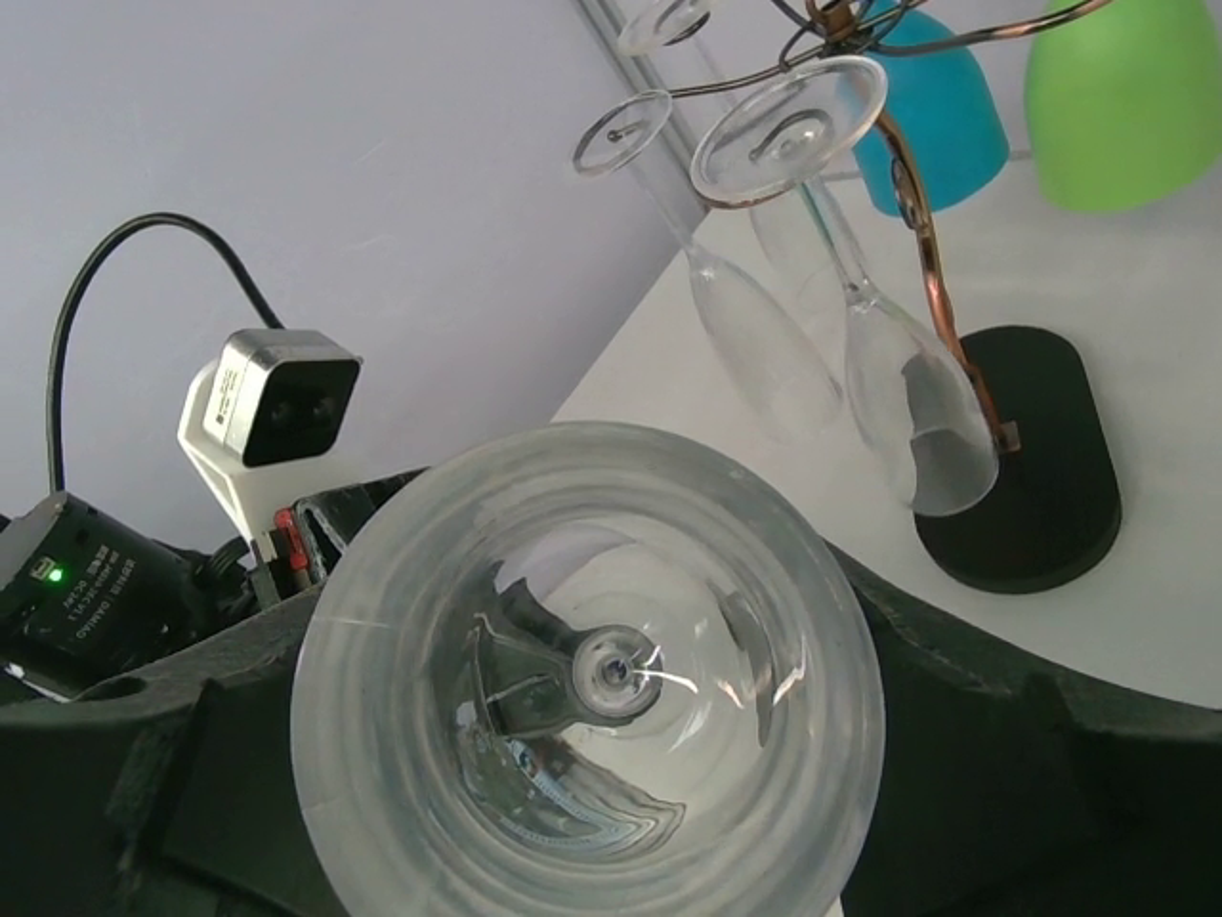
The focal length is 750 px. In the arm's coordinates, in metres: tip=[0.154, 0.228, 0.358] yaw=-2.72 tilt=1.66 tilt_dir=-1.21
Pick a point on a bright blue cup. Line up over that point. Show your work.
Bright blue cup: pixel (940, 100)
Spot straight below the gripper: below the picture
Error right in the picture ≈ 0.135 m
Error up in the picture ≈ 0.335 m
Picture right, in the arm's axes = (cos(yaw), sin(yaw)) = (cos(-2.72), sin(-2.72)) = (-0.912, -0.409)
Picture up, in the arm's axes = (-sin(yaw), cos(yaw)) = (0.409, -0.912)
Move = error right · picture right + error up · picture up = 0.135 · (-0.912, -0.409) + 0.335 · (0.409, -0.912) = (0.014, -0.361) m
Target = tip + move = (0.154, 0.228) + (0.014, -0.361) = (0.168, -0.133) m
Length of the move = √(0.014² + (-0.361)²) = 0.361 m
Lined up before moving (within 0.02 m)? 0.361 ≥ 0.02, so no
